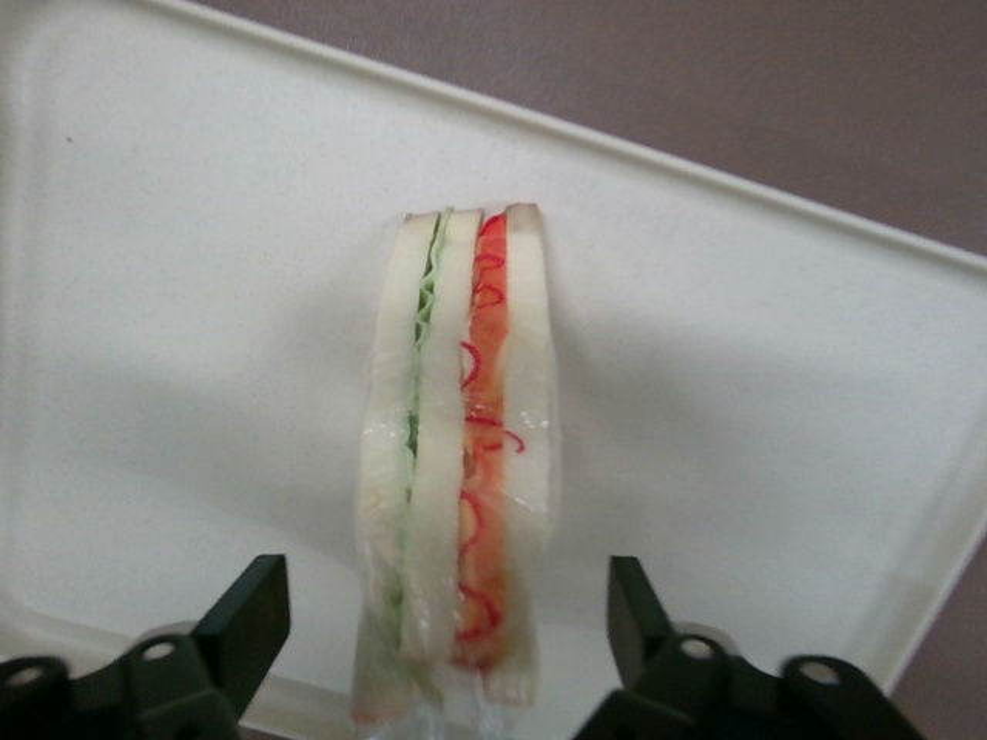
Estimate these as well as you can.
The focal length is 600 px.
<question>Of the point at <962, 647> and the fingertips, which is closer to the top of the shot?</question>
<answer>The fingertips are closer to the top edge than the point at <962, 647>.</answer>
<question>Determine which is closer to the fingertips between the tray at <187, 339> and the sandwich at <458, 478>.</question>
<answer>That's the sandwich.</answer>
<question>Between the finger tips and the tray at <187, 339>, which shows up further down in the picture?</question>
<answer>The finger tips are further down in the picture.</answer>
